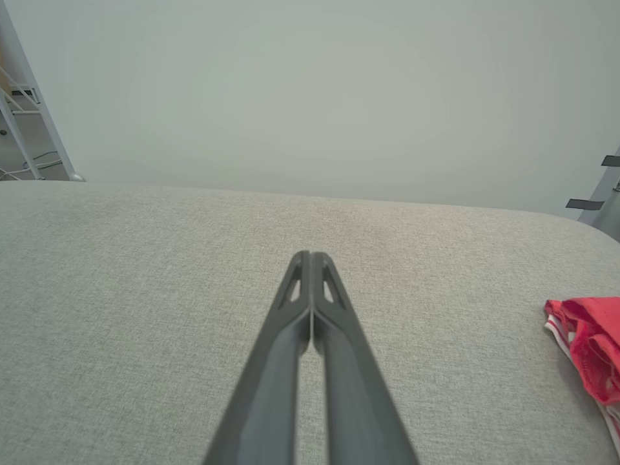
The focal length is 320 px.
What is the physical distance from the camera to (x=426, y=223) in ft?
1.38

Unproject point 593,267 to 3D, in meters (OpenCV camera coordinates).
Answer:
(0.319, 0.039, 0.357)

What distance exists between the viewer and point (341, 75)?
56.5cm

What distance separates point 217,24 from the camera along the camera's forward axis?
21.49 inches

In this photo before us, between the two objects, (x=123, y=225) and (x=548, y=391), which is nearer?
(x=548, y=391)

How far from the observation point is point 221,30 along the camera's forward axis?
55.0cm

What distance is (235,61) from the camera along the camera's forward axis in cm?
57.8

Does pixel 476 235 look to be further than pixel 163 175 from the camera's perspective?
No

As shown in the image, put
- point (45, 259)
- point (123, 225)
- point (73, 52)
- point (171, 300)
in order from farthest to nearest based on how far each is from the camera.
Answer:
point (73, 52), point (123, 225), point (45, 259), point (171, 300)

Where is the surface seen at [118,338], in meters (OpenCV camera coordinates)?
(-0.158, 0.088, 0.255)

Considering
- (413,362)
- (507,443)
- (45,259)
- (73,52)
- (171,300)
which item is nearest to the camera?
(507,443)

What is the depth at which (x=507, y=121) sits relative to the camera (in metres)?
0.57

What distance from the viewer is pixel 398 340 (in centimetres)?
26.3

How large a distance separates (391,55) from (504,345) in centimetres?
47.6

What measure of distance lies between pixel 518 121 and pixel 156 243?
24.46 inches

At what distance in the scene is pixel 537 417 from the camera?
0.713 feet

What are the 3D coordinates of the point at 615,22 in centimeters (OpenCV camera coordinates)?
(45.8, -31.5, 45.8)

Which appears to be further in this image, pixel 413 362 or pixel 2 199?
pixel 2 199

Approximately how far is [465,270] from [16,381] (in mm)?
407

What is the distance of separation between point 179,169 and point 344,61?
44.2 cm

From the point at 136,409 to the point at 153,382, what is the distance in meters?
0.02

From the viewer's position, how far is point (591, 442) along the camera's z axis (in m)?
0.20

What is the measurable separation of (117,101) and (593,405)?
862mm
